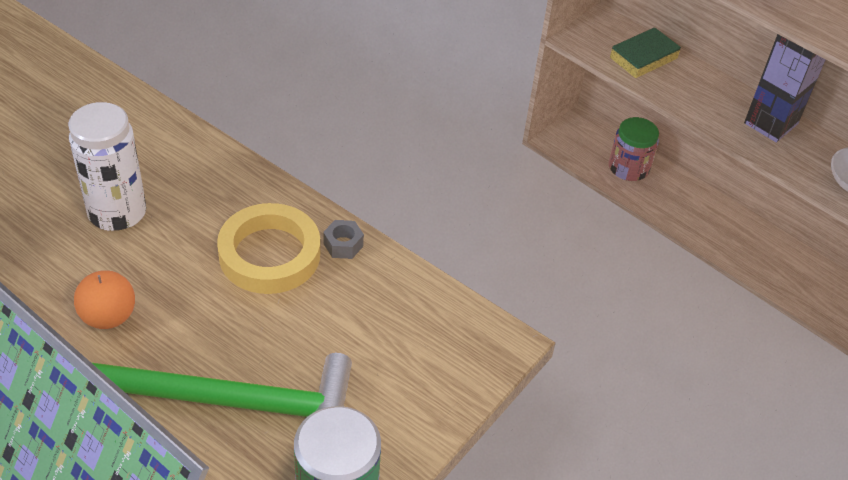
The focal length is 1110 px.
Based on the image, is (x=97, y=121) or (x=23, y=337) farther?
(x=97, y=121)

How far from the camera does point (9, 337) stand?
949 millimetres

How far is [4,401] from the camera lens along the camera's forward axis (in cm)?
95.8

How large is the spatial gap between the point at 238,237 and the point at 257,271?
6.6 cm

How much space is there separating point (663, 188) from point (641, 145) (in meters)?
0.124

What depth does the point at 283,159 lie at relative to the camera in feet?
7.493

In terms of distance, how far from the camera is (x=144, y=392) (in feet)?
3.504

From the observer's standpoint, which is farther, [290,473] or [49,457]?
[290,473]

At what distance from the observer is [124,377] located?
3.498ft

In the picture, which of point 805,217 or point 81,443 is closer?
point 81,443

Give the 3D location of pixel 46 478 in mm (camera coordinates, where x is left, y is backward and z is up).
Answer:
(320, -938, -202)

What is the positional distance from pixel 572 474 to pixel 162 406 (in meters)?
0.938

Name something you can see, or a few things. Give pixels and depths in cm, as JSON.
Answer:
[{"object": "hammer", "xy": [236, 389], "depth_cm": 106.4}, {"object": "jar", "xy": [107, 166], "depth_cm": 114.2}]

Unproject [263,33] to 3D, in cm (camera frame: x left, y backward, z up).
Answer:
(37.0, -255.3, 47.6)

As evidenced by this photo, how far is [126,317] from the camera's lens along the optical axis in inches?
44.03

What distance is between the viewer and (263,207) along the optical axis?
4.022 feet

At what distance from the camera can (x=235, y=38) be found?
253.4 centimetres

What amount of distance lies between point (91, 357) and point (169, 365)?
0.258 feet
